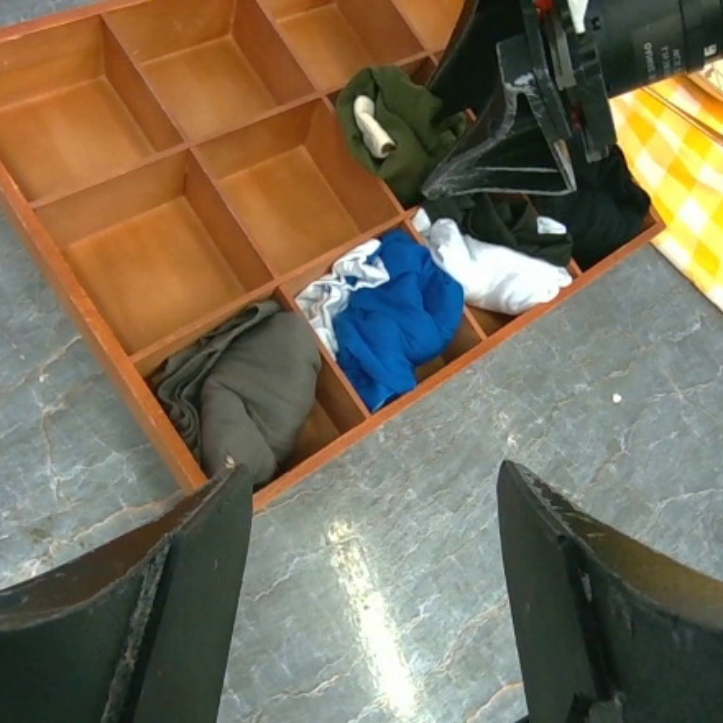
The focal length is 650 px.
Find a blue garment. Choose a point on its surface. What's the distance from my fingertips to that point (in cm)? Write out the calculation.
Where the fingertips would meet: at (372, 478), depth: about 14.9 cm
Blue garment: at (398, 324), depth: about 33.8 cm
Ahead = object depth - fingertip depth = 33.8 - 14.9 = 18.9 cm
Right of the fingertips: about 1.1 cm
Down from the fingertips: about -5.7 cm
Distance = sqrt(ahead^2 + right^2 + down^2) = sqrt(18.9^2 + 1.1^2 + (-5.7)^2) = 19.8 cm
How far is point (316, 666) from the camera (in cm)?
33.1
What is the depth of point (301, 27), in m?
0.42
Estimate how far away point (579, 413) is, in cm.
42.5
